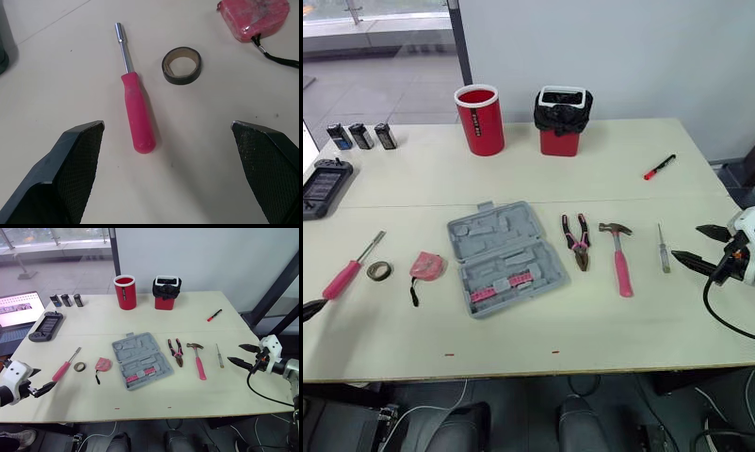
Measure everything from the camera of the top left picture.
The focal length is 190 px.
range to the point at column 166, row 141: 18.2 centimeters
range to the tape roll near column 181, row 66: 21.1 centimeters
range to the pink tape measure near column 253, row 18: 20.0 centimeters
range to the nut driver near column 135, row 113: 18.3 centimeters
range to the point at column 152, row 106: 20.0 centimeters
